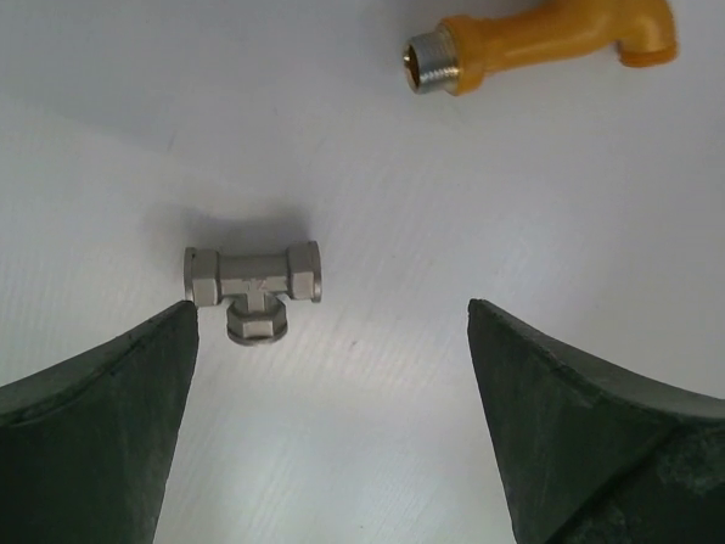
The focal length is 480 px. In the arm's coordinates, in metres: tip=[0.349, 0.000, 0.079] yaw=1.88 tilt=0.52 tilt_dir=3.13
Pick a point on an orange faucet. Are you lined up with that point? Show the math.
Orange faucet: pixel (601, 5)
Going straight down, the gripper lands at: (312, 253)
Gap right in the image ≈ 0.104 m
Gap up in the image ≈ 0.090 m
Image right, in the arm's axes = (cos(yaw), sin(yaw)) = (cos(1.88), sin(1.88)) = (-0.304, 0.953)
Image up, in the arm's axes = (-sin(yaw), cos(yaw)) = (-0.953, -0.304)
Move = gap right × image right + gap up × image up = 0.104 × (-0.304, 0.953) + 0.090 × (-0.953, -0.304) = (-0.117, 0.072) m
New position = tip + move = (0.349, 0.000) + (-0.117, 0.072) = (0.232, 0.072) m
Distance to move = √((-0.117)² + 0.072²) = 0.137 m
Lined up (within 0.02 m)? 0.137 ≥ 0.02, so no
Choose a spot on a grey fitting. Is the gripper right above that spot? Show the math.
Grey fitting: pixel (253, 281)
Going straight down, the gripper lands at: (312, 253)
Gap right in the image ≈ -0.025 m
Gap up in the image ≈ -0.008 m
Image right, in the arm's axes = (cos(yaw), sin(yaw)) = (cos(1.88), sin(1.88)) = (-0.304, 0.953)
Image up, in the arm's axes = (-sin(yaw), cos(yaw)) = (-0.953, -0.304)
Move = gap right × image right + gap up × image up = -0.025 × (-0.304, 0.953) + (-0.008) × (-0.953, -0.304) = (0.015, -0.021) m
New position = tip + move = (0.349, 0.000) + (0.015, -0.021) = (0.364, -0.021) m
Distance to move = √(0.015² + (-0.021)²) = 0.026 m
Lined up (within 0.02 m)? 0.026 ≥ 0.02, so no
